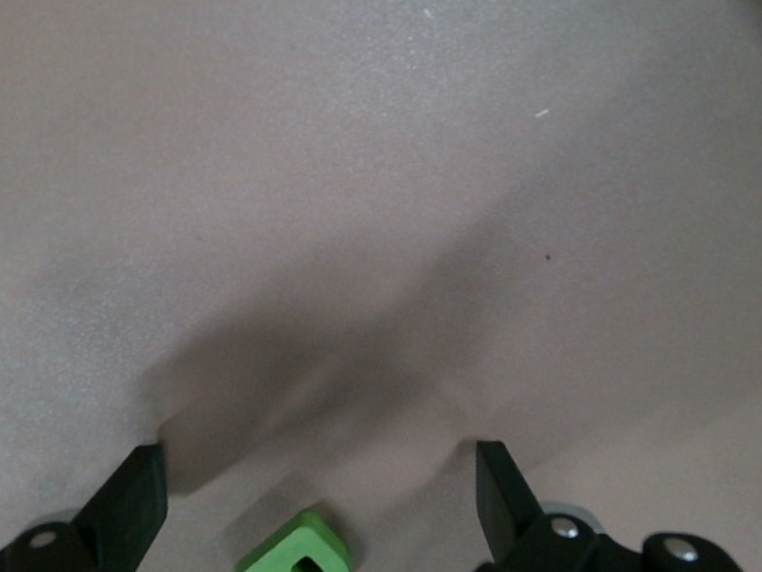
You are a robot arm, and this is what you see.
offset from gripper axis to the small green lower-case letter at 305,554: Left: 0.1 in, then down: 0.8 in.
